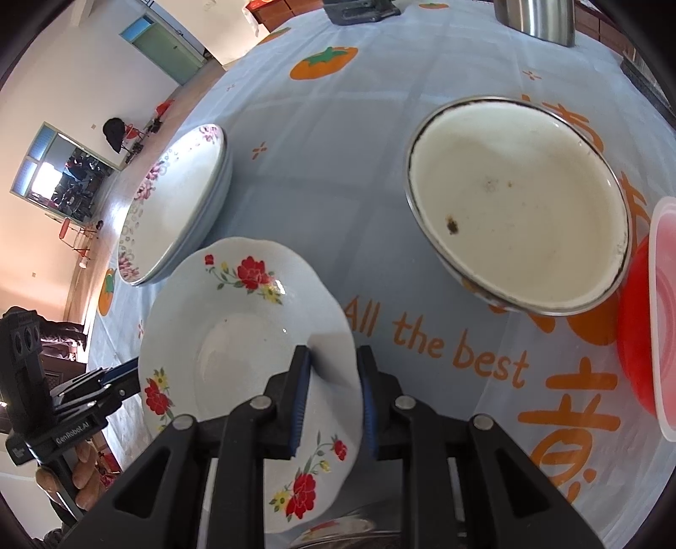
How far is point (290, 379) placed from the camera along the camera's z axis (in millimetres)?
93

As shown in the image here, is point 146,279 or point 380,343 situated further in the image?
point 146,279

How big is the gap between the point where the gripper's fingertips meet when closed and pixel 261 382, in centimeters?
5.1

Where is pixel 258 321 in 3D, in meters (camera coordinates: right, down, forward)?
(-0.045, 0.020, 0.155)

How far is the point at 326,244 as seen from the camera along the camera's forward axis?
15.3 cm

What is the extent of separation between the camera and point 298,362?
10.3cm

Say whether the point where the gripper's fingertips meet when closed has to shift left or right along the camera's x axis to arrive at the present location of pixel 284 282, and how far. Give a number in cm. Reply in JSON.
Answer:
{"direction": "left", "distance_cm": 2.5}

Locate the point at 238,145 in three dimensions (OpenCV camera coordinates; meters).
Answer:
(-0.095, -0.148, 0.225)

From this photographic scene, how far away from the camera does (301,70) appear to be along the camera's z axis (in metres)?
0.232

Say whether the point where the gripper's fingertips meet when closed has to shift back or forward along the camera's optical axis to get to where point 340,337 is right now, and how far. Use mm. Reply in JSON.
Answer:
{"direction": "back", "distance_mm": 23}

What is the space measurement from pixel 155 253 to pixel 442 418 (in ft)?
0.905

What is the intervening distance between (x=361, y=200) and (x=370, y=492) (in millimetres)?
169

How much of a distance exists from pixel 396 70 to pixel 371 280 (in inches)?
8.22

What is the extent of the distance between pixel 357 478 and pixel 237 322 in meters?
0.120

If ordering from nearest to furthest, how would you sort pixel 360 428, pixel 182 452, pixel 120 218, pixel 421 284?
pixel 182 452
pixel 360 428
pixel 421 284
pixel 120 218

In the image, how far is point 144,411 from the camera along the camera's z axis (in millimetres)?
145

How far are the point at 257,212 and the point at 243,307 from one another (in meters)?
0.074

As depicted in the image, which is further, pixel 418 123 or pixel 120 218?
pixel 120 218

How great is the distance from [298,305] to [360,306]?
0.033m

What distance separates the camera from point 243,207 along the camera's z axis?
0.193 m

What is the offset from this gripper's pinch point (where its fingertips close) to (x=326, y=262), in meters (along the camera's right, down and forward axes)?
(-0.003, -0.052, 0.021)

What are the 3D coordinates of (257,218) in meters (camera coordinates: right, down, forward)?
(-0.054, -0.052, 0.182)

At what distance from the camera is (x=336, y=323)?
0.108m

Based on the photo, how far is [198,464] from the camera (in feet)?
0.192

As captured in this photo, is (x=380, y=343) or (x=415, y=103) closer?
(x=380, y=343)

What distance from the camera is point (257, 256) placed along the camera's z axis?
138 mm

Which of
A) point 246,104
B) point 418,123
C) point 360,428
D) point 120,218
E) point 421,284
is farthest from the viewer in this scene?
point 120,218
